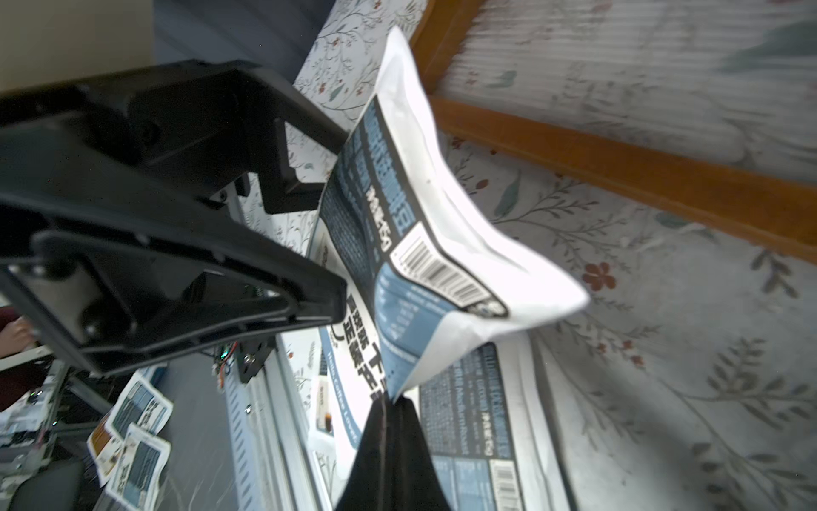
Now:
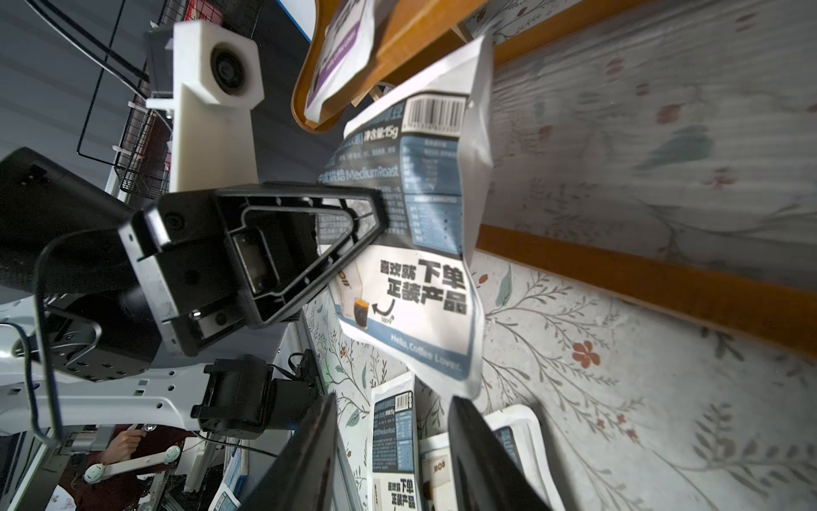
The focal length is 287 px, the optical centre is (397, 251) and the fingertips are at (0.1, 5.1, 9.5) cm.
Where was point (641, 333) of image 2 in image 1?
[675, 259]
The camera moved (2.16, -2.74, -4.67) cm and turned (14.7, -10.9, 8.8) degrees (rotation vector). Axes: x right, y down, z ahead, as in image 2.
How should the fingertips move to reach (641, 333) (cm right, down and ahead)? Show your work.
Match in image 1: (675, 259)
Lens distortion: small
Corrected for the turn = (675, 259) rotated by (-14.7, 10.9, -8.8) degrees = (820, 286)
Disparity in x = 820 - 641 = 179 px
Pixels from centre = 820 - 397 = 423 px
Depth = (focal length * move right - pixels from centre * move ahead) / disparity = (287 * 2.16 - 423 * (-4.67)) / 179 = (619.92 - (-1975.41)) / 179 = 2595.33 / 179 = 14.5 cm
Right of the camera: about 12.4 cm
Down from the camera: about 3.9 cm
Offset = (right, down, depth) - fingertips = (12.4, 3.9, 14.5) - (0.1, 5.1, 9.5) = (12.3, -1.2, 5.0) cm
Between the fingers? no
